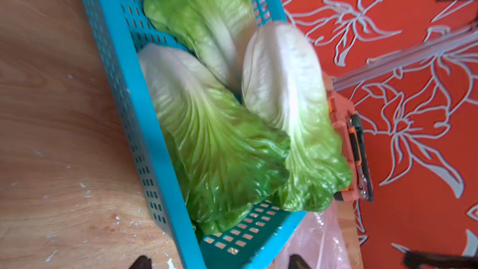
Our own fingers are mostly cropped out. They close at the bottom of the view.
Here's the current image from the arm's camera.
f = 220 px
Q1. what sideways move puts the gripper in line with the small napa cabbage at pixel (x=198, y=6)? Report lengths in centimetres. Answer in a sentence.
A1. Relative to the jaws, the side-to-side position of the small napa cabbage at pixel (x=198, y=6) is 2.2 cm to the left.

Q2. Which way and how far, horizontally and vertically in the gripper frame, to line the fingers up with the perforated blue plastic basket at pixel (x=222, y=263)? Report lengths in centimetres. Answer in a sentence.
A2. To center the perforated blue plastic basket at pixel (x=222, y=263) on the tool axis, the gripper moves 0.3 cm to the right and 5.9 cm down.

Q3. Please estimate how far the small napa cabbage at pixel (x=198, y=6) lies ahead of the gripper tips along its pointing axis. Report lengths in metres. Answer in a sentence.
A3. Projected onto the approach axis, the distance from the fingertips to the small napa cabbage at pixel (x=198, y=6) comes to 0.227 m.

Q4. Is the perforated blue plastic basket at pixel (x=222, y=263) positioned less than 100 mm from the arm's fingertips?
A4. Yes.

